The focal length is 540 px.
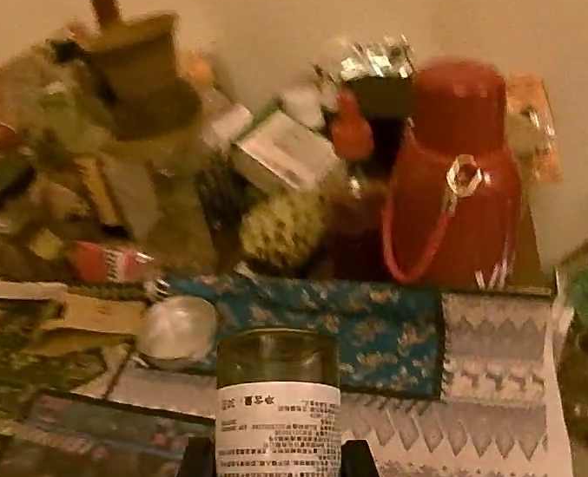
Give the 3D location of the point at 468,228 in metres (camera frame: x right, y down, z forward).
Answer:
(0.123, -0.010, 0.364)

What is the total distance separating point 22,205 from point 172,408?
0.802 ft

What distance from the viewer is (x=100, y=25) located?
0.509 metres

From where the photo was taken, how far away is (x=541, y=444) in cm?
31.4

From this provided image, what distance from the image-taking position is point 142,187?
0.462m

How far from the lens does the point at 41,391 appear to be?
0.420 meters

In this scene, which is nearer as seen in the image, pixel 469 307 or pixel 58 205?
pixel 469 307

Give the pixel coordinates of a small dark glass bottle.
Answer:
(275, 445)

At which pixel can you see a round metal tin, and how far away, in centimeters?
[178,328], 42.4 centimeters

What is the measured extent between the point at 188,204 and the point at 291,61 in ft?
0.961

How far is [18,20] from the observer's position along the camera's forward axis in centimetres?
68.8

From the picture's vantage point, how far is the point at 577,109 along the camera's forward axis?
1.980 ft

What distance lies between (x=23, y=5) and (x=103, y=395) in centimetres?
60.4

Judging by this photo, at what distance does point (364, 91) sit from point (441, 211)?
126mm

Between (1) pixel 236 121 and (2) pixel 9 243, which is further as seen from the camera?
(1) pixel 236 121

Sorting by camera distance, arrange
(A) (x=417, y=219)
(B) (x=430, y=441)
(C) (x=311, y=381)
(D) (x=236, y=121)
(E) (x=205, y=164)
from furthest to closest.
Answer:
(D) (x=236, y=121)
(E) (x=205, y=164)
(A) (x=417, y=219)
(B) (x=430, y=441)
(C) (x=311, y=381)

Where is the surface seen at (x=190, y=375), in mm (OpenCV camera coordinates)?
(-83, 109, 412)

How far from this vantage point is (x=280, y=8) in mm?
623

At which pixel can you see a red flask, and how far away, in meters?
[448,178], 0.344 meters

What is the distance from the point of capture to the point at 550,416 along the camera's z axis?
12.98 inches
